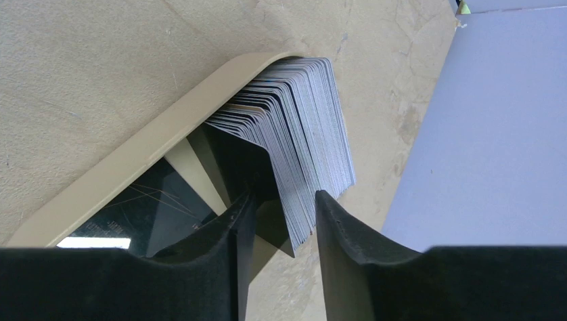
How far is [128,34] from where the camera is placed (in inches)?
5.41

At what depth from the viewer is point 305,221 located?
0.162 metres

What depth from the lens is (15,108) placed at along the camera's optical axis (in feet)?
0.388

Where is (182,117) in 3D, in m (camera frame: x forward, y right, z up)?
(0.136, -0.046, 0.020)

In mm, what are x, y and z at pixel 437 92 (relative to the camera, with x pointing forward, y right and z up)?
(381, 202, 89)

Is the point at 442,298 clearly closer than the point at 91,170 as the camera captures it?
Yes

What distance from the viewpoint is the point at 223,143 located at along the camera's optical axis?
13.8cm

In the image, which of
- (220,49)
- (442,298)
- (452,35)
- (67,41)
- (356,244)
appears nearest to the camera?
(442,298)

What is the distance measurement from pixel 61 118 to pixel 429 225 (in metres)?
0.383

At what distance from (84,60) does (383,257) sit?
14.3cm

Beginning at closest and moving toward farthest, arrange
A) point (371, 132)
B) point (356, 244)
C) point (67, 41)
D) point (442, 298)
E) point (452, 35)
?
1. point (442, 298)
2. point (356, 244)
3. point (67, 41)
4. point (371, 132)
5. point (452, 35)

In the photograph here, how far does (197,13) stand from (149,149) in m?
0.079

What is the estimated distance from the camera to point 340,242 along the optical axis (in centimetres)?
8.1

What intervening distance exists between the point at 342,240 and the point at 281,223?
0.074 metres

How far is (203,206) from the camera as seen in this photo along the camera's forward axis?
7.00 inches

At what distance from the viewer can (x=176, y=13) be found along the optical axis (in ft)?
0.489

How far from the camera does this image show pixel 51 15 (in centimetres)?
11.8

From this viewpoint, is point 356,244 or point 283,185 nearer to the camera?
point 356,244

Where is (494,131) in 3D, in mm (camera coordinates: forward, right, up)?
(348, 255, 36)

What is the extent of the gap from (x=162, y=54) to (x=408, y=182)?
34.5 centimetres

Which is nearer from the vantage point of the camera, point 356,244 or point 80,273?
point 80,273

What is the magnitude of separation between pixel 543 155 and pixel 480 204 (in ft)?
0.266

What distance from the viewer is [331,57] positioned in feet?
0.761
